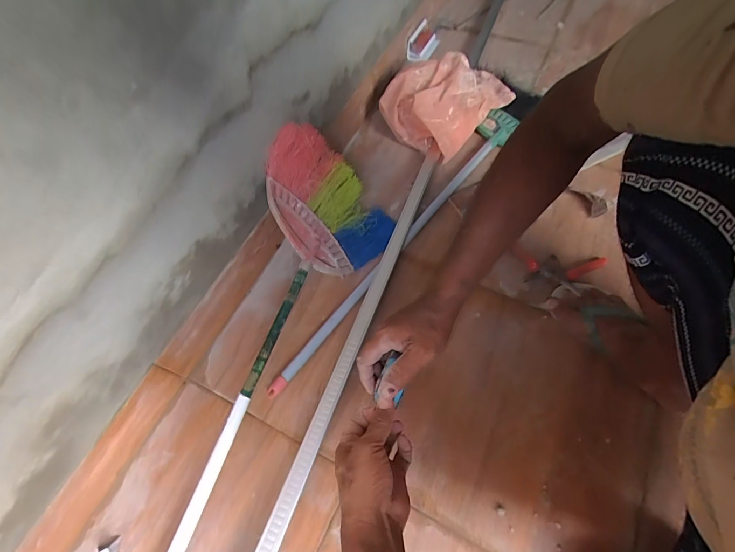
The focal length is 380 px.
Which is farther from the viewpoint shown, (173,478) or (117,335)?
(173,478)

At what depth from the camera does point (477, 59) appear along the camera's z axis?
3.221ft

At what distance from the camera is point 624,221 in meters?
0.366

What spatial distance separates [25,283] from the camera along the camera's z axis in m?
0.383

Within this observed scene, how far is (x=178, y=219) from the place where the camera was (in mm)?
536

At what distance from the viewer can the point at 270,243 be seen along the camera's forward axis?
78.4 centimetres

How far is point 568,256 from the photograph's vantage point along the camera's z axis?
0.742m

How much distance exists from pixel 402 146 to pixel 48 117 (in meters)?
0.695

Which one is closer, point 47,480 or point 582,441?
point 47,480

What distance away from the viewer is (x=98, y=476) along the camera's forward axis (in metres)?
0.578

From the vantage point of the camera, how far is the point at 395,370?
1.363ft

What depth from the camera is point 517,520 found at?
21.75 inches

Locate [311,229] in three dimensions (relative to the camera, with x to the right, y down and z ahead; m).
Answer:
(-0.107, -0.088, 0.713)

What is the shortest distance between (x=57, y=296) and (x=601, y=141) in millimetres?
614

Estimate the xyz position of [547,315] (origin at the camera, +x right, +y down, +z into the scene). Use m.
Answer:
(0.325, 0.071, 0.682)

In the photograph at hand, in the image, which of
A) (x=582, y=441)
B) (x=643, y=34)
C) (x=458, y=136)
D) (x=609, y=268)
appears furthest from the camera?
(x=458, y=136)

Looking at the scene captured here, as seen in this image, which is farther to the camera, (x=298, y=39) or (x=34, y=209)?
(x=298, y=39)

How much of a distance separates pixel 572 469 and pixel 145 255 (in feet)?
2.280

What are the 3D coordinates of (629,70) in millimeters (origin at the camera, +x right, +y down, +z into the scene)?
(203, -159, 292)

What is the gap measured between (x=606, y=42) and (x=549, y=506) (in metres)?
1.173

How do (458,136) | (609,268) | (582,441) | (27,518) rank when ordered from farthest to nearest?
(458,136), (609,268), (582,441), (27,518)

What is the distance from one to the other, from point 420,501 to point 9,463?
0.529 m
